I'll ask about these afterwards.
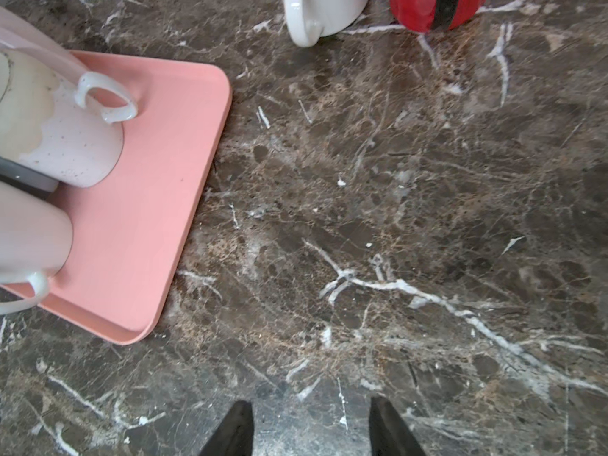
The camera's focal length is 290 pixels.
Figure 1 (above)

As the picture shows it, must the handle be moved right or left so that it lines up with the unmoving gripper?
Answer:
right
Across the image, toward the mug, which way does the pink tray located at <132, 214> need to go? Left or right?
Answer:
left
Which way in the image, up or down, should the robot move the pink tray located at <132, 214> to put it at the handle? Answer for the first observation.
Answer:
up
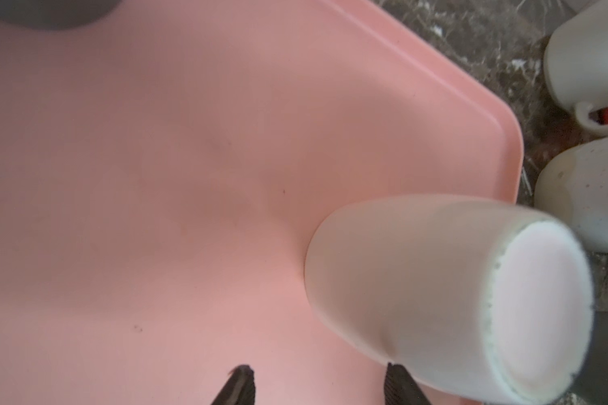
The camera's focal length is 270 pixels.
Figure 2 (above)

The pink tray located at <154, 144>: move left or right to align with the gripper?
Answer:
right
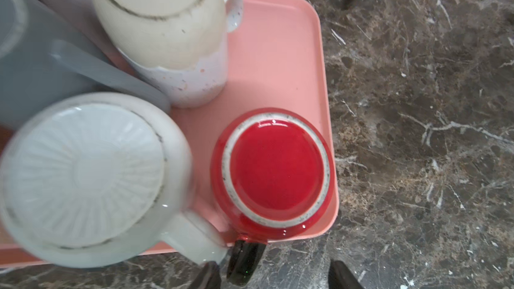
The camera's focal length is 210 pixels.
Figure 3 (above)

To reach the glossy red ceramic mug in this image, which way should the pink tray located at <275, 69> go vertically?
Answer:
down
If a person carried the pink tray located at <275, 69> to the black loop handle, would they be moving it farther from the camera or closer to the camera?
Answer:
closer
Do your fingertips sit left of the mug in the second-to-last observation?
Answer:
yes
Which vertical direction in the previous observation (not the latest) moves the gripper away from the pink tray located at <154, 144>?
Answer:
down
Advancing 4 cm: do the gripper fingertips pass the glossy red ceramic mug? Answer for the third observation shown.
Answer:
no
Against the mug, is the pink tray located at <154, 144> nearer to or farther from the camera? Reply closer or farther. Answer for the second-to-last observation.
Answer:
farther
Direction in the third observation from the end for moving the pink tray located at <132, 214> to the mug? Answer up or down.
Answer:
up
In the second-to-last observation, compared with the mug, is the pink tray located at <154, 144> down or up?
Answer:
up
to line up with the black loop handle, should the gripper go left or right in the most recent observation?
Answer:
left
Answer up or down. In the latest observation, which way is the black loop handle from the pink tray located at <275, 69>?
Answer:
down
